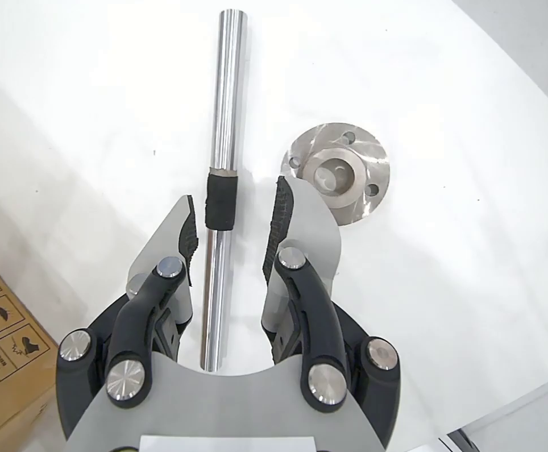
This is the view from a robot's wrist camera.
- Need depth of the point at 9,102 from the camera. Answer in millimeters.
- 185 millimetres.
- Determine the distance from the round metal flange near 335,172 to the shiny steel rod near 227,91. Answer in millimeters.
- 75 millimetres.
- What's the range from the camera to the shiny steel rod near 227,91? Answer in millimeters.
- 144 millimetres.
